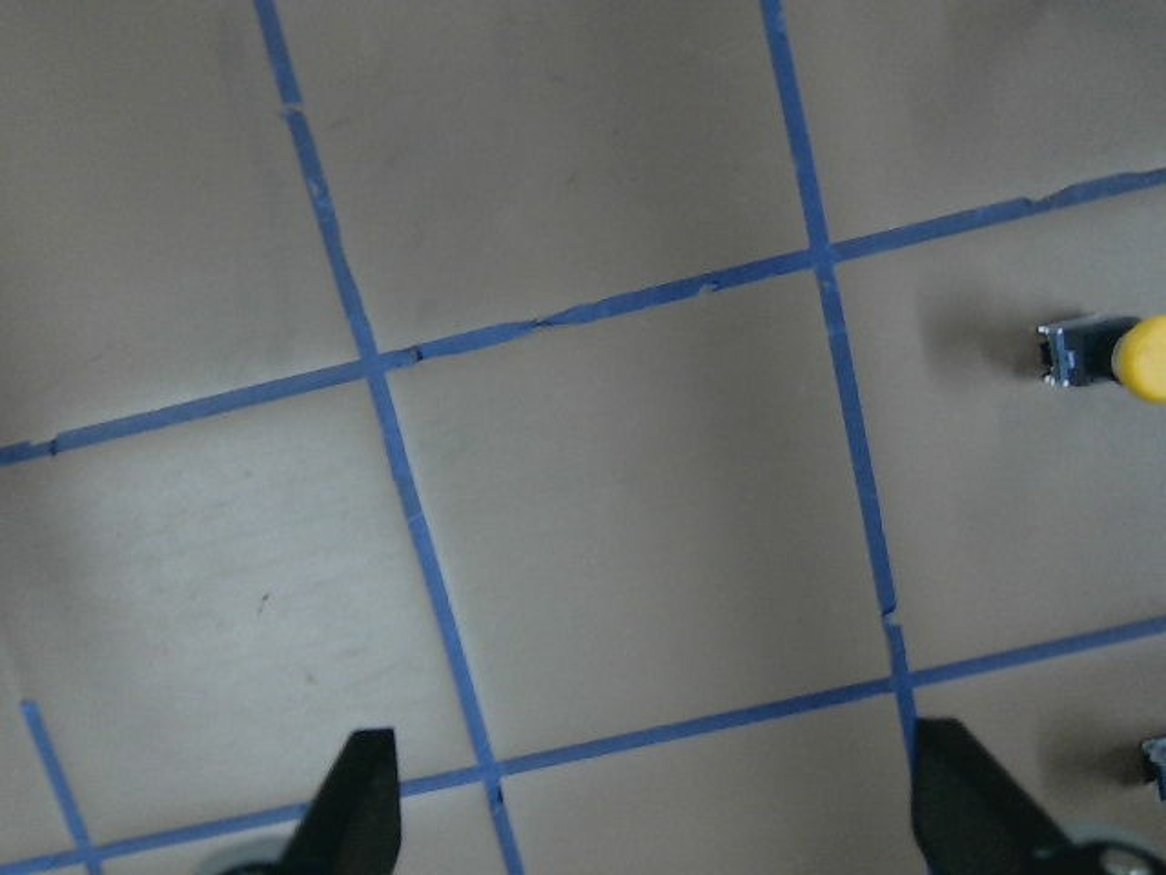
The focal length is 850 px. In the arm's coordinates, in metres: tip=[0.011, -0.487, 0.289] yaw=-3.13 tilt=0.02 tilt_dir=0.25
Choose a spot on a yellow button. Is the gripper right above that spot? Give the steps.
Yellow button: at (1139, 354)
Where the gripper would land: (620, 483)
Offset right in the picture ≈ 0.220 m
Offset up in the picture ≈ 0.065 m
Picture right, in the arm's axes = (cos(yaw), sin(yaw)) = (cos(-3.13), sin(-3.13)) = (-1.000, -0.012)
Picture up, in the arm's axes = (-sin(yaw), cos(yaw)) = (0.012, -1.000)
Move = offset right · picture right + offset up · picture up = 0.220 · (-1.000, -0.012) + 0.065 · (0.012, -1.000) = (-0.219, -0.068) m
Goal = tip + move = (0.011, -0.487) + (-0.219, -0.068) = (-0.208, -0.555) m
Length of the move = √((-0.219)² + (-0.068)²) = 0.229 m
Lined up (within 0.02 m)? 0.229 ≥ 0.02, so no
